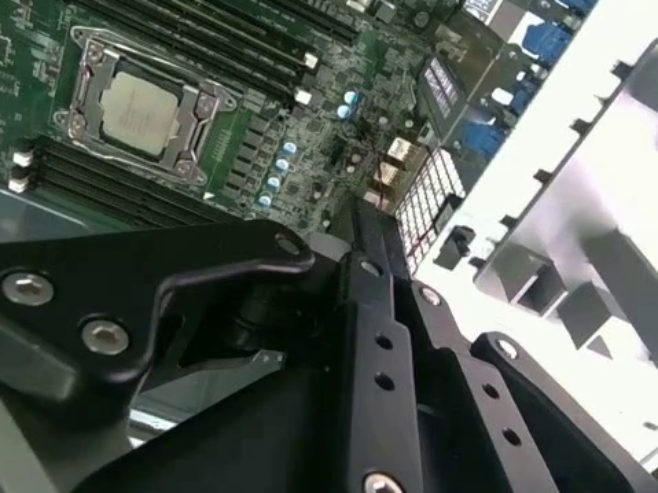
Question: Camera distance of pixel (100,221)?
A) 382 mm
B) 717 mm
Answer: A) 382 mm

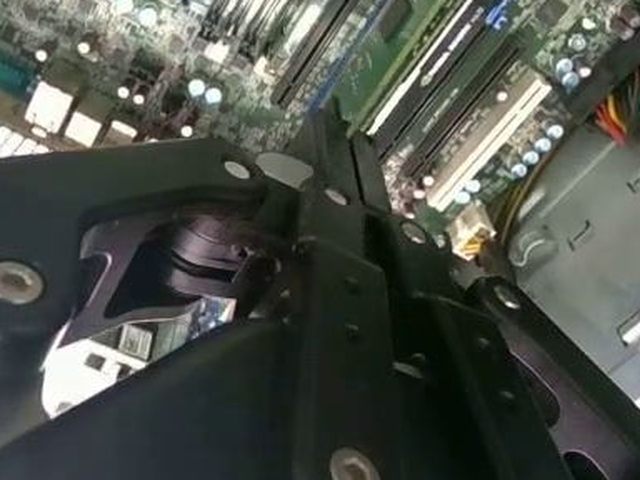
Question: Camera distance of pixel (350,229)?
A) 208 mm
B) 120 mm
Answer: B) 120 mm

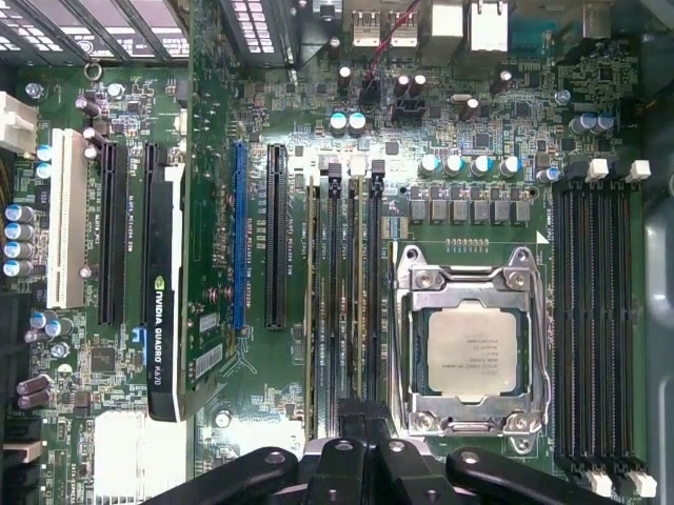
Question: Camera distance of pixel (376,435)?
A) 130 mm
B) 274 mm
Answer: A) 130 mm

